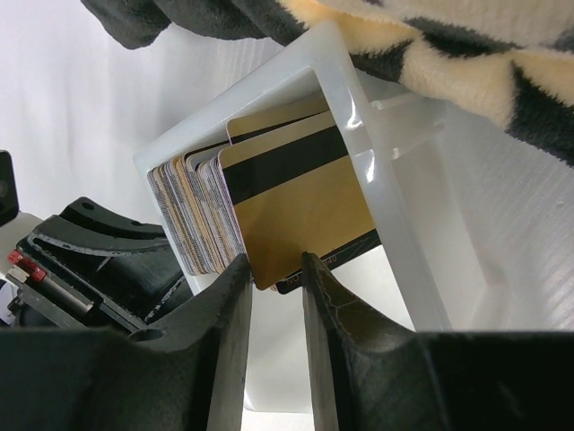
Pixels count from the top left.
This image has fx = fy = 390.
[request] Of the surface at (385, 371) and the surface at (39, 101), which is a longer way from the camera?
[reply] surface at (39, 101)
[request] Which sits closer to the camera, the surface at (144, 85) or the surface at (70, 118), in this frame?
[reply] surface at (144, 85)
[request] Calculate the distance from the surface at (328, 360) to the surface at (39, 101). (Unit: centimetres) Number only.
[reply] 43.4
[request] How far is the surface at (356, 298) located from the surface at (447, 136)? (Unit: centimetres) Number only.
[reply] 10.7
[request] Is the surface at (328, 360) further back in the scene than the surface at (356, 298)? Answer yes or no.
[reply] no
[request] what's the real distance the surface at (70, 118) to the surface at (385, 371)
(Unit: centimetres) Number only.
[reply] 40.0
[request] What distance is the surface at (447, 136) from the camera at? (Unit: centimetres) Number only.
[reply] 17.2
